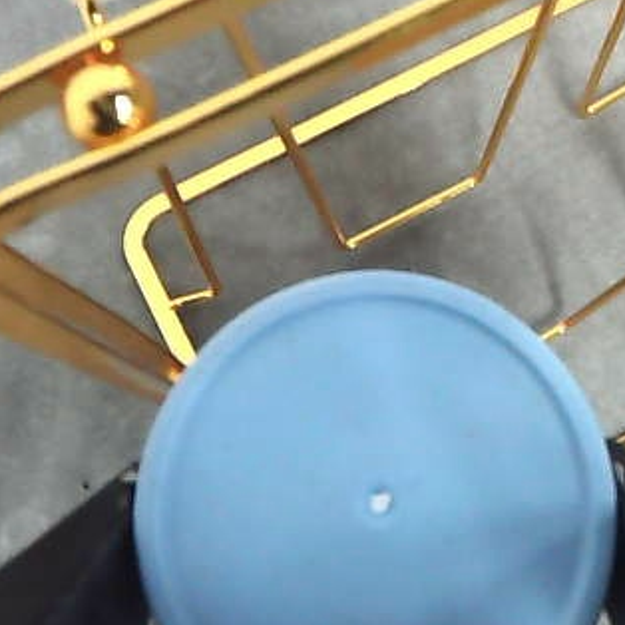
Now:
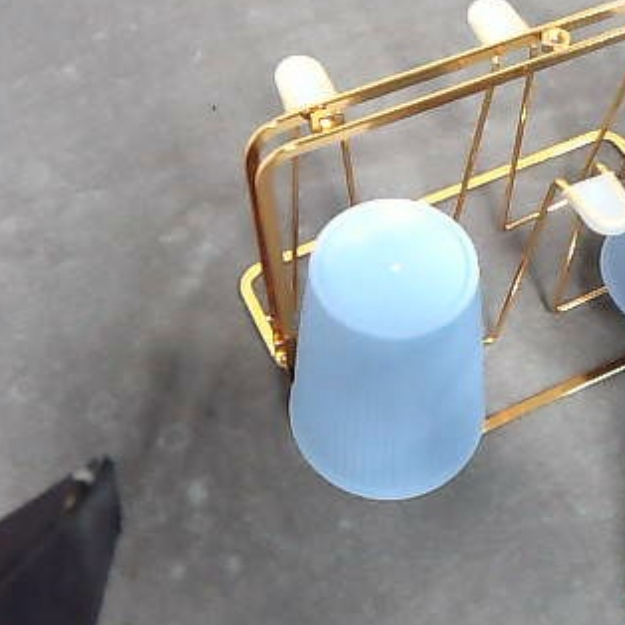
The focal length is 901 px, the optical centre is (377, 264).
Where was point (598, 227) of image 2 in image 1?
out of view
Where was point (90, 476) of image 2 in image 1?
on the gripper
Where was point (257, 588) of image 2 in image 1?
out of view
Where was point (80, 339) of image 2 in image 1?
out of view
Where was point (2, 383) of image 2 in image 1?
out of view
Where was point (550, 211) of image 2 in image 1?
out of view
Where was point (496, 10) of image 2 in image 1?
out of view
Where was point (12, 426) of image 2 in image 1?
out of view
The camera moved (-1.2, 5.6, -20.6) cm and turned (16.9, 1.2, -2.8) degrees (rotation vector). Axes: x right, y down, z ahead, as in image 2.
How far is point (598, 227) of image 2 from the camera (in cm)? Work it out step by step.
Match in image 1: out of view, so can't triangulate
Depth ≈ 31.7 cm
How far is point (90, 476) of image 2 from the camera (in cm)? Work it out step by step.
Match in image 1: it moves with the camera, so can't triangulate
Depth ≈ 11.6 cm
